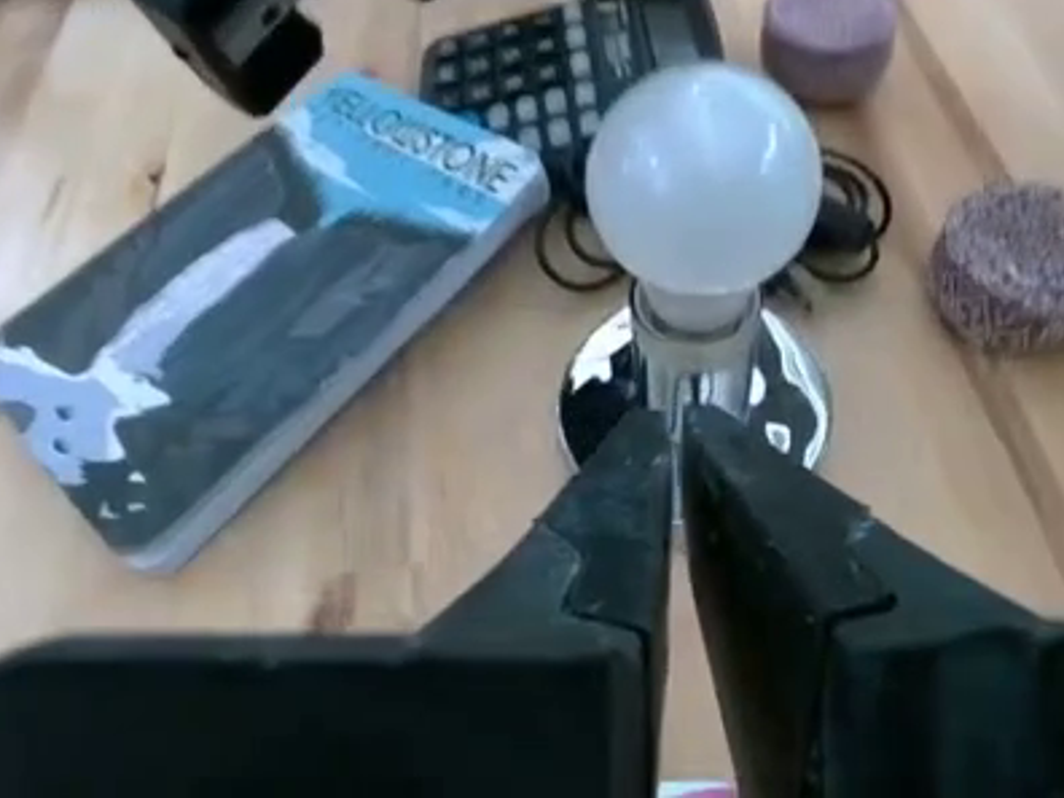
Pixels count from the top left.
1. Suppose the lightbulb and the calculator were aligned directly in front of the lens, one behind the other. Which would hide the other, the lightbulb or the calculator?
the lightbulb
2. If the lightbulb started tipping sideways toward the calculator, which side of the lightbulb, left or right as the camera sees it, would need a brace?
left
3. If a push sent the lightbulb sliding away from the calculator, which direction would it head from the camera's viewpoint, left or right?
right
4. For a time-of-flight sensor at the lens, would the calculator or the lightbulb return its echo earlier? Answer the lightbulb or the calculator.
the lightbulb
